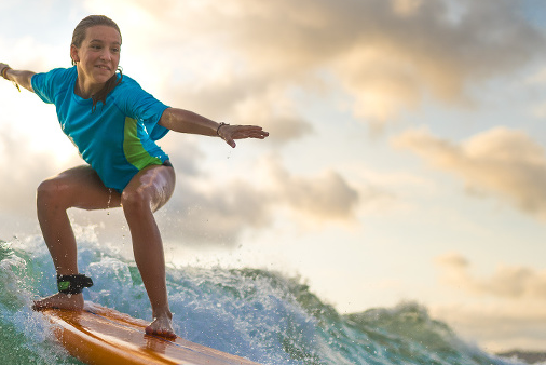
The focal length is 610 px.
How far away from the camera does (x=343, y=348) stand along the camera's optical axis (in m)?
8.47

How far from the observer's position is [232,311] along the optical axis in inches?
274

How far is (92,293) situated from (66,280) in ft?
4.73

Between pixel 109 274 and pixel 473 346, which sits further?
pixel 473 346

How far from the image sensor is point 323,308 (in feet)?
33.2

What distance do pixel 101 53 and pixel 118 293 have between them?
270 cm

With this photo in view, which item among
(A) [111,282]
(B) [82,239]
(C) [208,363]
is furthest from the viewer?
(B) [82,239]

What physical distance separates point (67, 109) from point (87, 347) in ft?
5.74

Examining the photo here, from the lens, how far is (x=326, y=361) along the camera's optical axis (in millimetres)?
7121

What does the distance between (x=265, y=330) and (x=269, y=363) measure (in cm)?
276

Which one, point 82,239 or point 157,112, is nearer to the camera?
point 157,112

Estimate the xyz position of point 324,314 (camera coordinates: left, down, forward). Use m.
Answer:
(-0.80, 2.11, 9.85)

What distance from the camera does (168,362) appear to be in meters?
2.88

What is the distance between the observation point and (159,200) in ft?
12.7

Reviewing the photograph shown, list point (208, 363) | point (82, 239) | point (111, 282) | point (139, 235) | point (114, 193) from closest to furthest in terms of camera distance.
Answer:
1. point (208, 363)
2. point (139, 235)
3. point (114, 193)
4. point (111, 282)
5. point (82, 239)

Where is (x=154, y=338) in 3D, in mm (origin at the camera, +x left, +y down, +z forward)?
(702, 925, 3573)

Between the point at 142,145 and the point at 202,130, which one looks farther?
the point at 142,145

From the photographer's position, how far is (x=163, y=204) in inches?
158

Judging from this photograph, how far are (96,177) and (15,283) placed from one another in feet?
3.49

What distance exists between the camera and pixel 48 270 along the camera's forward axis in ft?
19.9

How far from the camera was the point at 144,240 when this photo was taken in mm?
3632

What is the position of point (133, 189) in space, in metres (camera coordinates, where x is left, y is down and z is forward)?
(0.85, 0.04, 3.68)

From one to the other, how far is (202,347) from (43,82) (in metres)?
2.26
